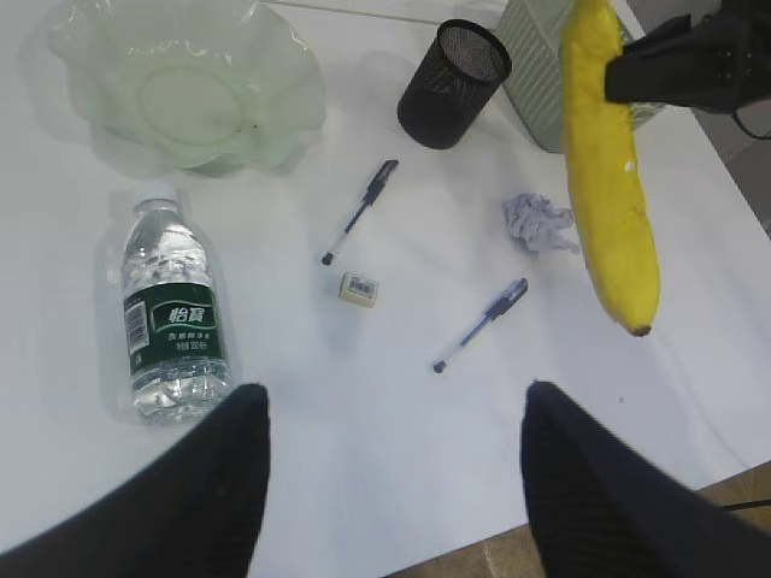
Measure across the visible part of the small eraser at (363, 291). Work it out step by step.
True size ≈ 3.3 cm
Endpoints: (341, 283), (377, 296)
Size in pixels = √((377 − 341)² + (296 − 283)²) = 38 px
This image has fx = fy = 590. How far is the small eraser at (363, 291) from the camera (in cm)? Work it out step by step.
Depth = focal length × true size / size in pixels = 590 × 3.3 / 38 = 51.2 cm
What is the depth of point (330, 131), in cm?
59.6
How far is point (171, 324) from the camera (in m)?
0.385
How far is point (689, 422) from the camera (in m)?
0.603
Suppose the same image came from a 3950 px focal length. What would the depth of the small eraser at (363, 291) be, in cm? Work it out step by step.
Depth = focal length × true size / size in pixels = 3950 × 3.3 / 38 = 343.0 cm
